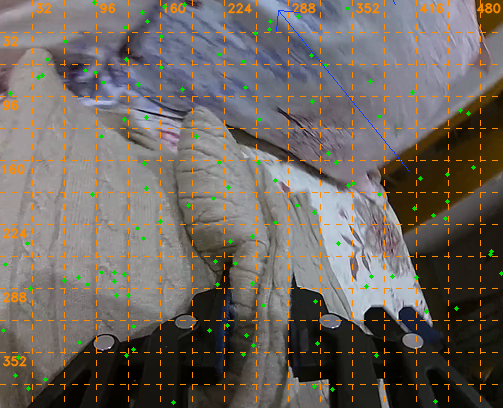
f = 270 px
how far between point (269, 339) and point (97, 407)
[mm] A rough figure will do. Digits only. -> 64
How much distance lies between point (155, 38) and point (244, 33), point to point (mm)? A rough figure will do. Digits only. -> 75
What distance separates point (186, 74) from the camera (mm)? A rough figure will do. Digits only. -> 207
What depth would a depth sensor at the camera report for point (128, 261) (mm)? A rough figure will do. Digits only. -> 110
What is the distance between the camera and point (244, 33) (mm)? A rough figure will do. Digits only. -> 194
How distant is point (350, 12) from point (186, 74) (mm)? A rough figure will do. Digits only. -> 158
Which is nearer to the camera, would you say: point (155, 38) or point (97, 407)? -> point (97, 407)
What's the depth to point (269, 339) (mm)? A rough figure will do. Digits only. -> 90
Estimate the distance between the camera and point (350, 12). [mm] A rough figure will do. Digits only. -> 188
